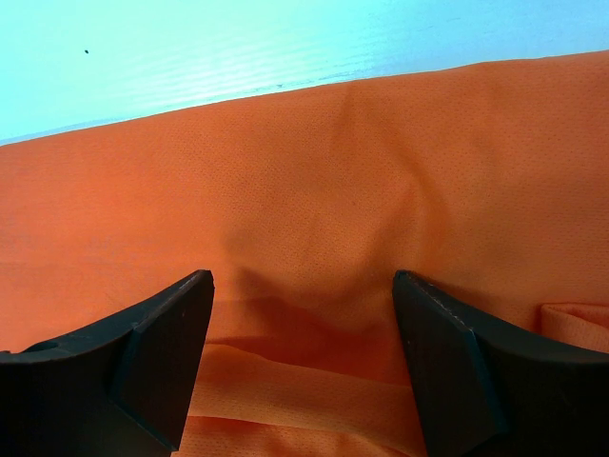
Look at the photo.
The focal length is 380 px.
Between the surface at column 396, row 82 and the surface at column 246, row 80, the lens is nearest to the surface at column 396, row 82.
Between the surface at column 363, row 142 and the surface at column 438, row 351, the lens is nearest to the surface at column 438, row 351.
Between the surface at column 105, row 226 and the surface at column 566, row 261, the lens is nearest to the surface at column 566, row 261.
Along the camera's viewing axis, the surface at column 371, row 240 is 136 mm out.
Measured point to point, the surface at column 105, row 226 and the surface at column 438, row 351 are 158 mm apart.
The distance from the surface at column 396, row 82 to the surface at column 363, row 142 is 24 mm.
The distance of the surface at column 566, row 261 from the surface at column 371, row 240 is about 64 mm.
